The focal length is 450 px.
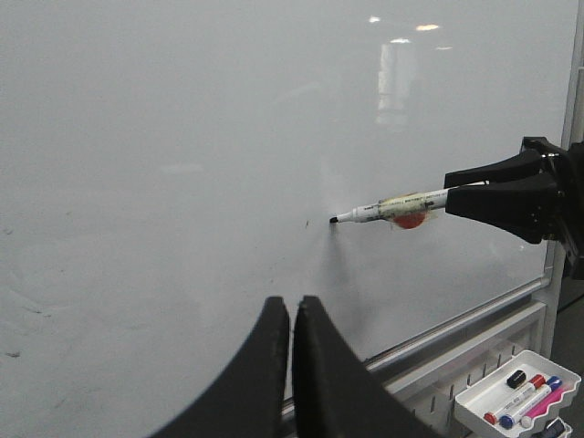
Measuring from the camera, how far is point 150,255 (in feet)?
0.98

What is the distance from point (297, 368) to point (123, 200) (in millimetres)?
217

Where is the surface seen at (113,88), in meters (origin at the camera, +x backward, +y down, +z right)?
(-0.266, -0.066, -0.105)

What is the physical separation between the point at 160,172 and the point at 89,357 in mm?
125

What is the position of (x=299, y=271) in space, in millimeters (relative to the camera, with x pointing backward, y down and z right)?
(-384, 60, 6)

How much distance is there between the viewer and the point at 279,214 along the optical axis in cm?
35.9

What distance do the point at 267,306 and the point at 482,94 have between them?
1.542 feet

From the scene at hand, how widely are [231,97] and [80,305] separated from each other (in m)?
0.17

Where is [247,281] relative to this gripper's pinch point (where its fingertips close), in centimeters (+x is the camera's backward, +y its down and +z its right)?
(-23.6, 3.0, -3.5)

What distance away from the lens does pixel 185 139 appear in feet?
0.98

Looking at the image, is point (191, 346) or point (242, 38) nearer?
point (242, 38)

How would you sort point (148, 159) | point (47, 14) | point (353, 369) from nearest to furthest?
point (353, 369), point (47, 14), point (148, 159)

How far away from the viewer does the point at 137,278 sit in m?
0.30

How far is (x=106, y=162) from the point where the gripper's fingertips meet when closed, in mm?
199

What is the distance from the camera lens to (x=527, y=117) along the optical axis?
570mm

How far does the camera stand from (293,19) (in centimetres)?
33.2

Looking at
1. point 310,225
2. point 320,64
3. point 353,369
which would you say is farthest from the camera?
point 310,225

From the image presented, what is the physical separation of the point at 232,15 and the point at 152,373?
0.25 meters

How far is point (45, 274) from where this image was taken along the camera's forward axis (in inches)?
10.33

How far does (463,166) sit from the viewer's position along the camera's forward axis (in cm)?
50.5

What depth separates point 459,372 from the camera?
2.003 ft

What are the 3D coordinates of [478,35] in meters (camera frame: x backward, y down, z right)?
(-0.473, -0.172, 0.194)

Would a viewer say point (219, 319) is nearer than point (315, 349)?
No

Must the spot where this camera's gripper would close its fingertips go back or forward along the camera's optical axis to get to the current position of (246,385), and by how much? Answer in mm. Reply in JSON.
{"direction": "back", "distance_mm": 43}

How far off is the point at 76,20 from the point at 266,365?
24.0 cm

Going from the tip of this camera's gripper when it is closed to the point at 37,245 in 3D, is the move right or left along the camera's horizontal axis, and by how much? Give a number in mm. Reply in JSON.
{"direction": "left", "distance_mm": 144}
